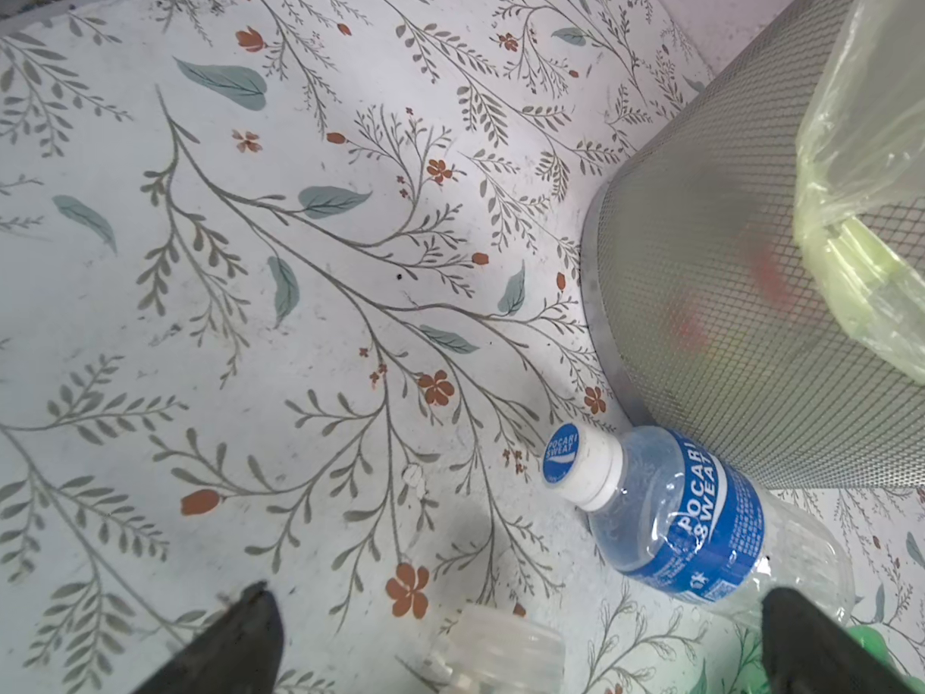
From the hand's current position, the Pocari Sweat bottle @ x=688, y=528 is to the right.
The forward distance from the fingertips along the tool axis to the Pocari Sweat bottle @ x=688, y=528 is 8.1 cm.
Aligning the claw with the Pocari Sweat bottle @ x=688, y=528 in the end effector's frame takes 6.0 cm to the right and 6.7 cm down.
